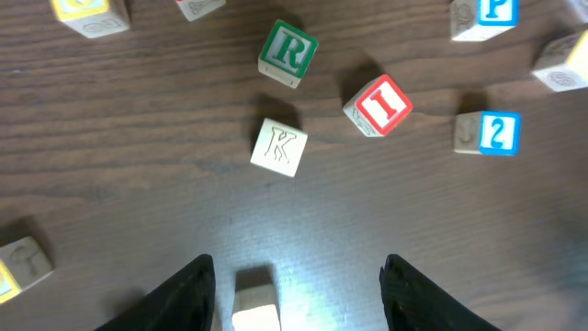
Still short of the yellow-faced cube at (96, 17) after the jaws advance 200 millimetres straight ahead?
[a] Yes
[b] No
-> b
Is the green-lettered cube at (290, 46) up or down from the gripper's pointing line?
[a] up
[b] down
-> a
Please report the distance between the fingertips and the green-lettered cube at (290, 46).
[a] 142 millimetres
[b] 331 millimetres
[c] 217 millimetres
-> a
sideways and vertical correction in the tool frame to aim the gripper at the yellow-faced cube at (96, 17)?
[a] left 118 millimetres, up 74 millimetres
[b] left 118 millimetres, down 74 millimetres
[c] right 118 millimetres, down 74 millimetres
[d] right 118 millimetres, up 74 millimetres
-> a
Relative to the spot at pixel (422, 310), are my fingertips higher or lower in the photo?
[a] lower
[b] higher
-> b
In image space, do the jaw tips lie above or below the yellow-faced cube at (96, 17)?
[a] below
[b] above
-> a
